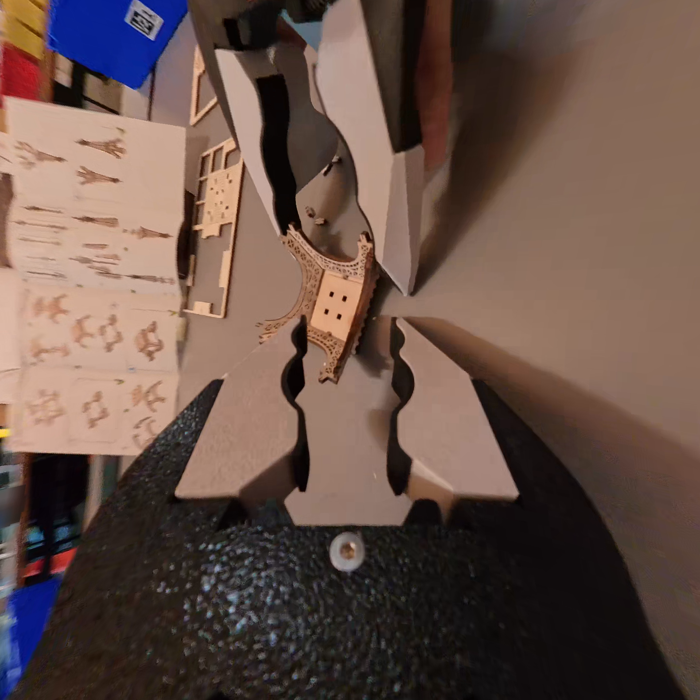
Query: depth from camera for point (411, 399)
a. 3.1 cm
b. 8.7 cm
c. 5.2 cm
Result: b. 8.7 cm
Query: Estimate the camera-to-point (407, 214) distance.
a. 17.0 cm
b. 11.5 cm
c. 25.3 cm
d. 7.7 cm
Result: b. 11.5 cm
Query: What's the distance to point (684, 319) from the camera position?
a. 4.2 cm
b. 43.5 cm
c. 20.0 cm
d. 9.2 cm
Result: d. 9.2 cm
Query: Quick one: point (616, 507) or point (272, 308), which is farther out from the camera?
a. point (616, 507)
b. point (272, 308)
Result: b. point (272, 308)
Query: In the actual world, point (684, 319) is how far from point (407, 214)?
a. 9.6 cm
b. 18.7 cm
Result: a. 9.6 cm
